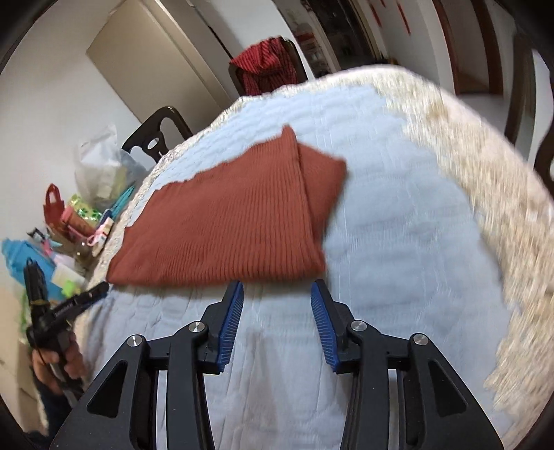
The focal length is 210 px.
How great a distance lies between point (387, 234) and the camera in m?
0.13

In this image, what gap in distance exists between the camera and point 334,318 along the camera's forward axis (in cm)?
8.3

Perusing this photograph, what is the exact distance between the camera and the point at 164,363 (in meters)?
0.06

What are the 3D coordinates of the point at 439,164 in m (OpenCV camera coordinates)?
(0.143, -0.060, 0.137)

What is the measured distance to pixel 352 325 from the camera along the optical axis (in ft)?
0.26

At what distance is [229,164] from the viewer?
0.965 feet

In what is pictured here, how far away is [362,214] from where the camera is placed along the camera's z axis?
0.15 meters

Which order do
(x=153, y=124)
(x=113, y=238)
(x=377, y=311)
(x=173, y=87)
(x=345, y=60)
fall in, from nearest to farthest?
(x=377, y=311)
(x=113, y=238)
(x=153, y=124)
(x=173, y=87)
(x=345, y=60)

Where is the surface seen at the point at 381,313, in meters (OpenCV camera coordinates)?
(0.061, 0.045, 0.105)

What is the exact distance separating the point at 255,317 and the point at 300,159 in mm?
160

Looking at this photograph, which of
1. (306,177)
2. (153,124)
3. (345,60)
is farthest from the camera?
(345,60)

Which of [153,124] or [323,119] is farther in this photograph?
[153,124]

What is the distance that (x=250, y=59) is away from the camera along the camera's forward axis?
29.55 inches

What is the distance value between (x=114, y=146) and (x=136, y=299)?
0.87 metres

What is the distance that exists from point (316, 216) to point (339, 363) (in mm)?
113

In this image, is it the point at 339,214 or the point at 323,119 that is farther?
the point at 323,119

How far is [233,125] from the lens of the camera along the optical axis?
0.44 metres

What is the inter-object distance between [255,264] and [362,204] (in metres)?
0.09

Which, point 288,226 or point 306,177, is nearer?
point 288,226

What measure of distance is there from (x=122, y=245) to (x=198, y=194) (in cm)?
19.4

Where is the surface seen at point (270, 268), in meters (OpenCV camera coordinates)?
(-0.003, 0.024, 0.150)

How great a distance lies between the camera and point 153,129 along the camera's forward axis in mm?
768

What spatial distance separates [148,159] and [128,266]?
88.5 cm
